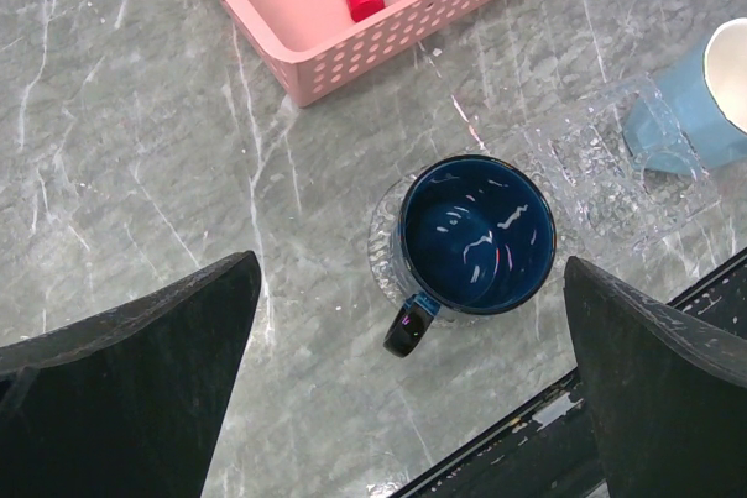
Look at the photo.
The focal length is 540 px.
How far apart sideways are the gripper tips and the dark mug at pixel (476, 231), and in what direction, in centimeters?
right: 3.6

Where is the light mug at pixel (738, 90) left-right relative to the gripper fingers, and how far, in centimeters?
right: 22.6

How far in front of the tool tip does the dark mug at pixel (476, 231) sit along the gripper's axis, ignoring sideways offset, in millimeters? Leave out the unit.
138

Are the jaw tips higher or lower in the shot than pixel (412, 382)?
higher

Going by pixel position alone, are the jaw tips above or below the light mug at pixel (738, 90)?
below

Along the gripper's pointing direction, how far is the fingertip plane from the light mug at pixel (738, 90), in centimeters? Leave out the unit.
22.7

